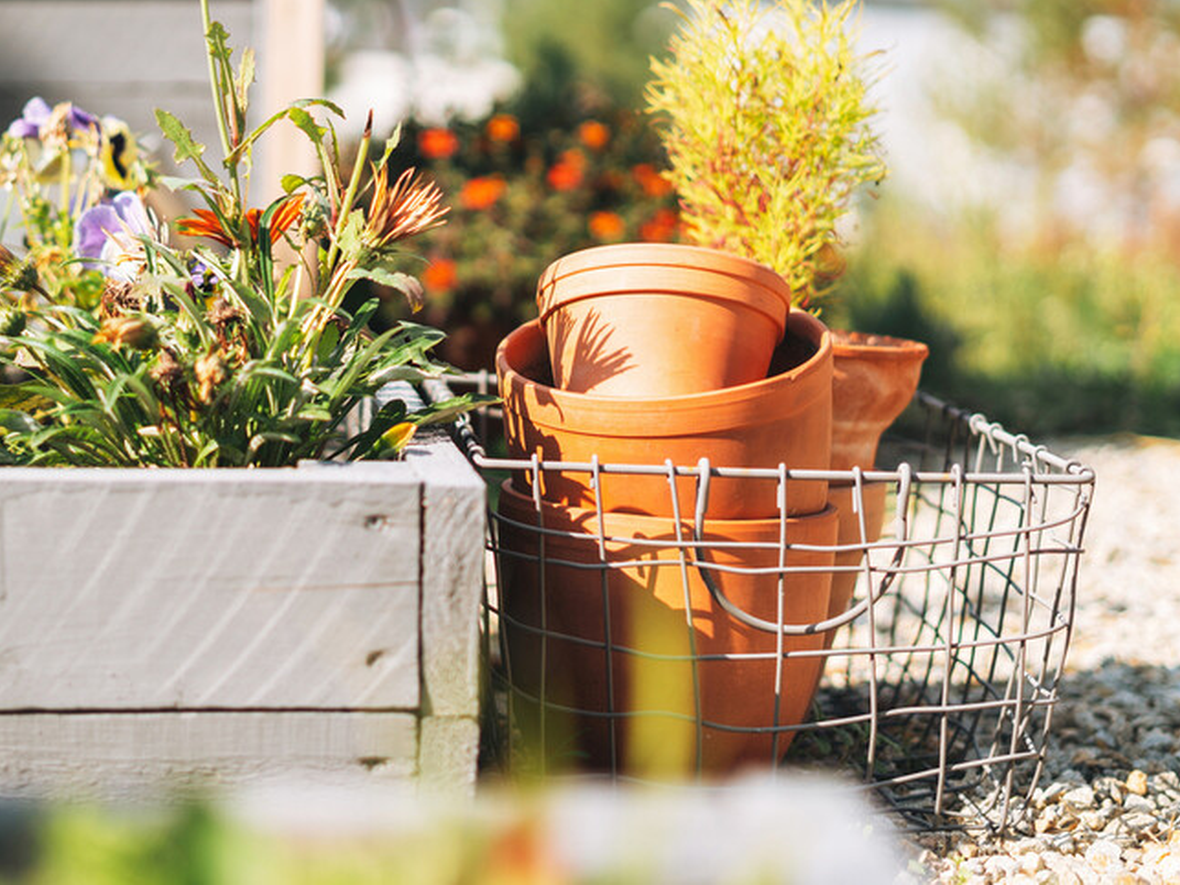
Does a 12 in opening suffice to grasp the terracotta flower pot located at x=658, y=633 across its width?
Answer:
Yes.
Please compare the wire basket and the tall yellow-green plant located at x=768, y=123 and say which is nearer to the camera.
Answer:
The wire basket.
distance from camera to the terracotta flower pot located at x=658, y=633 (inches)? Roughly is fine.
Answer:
41 in.
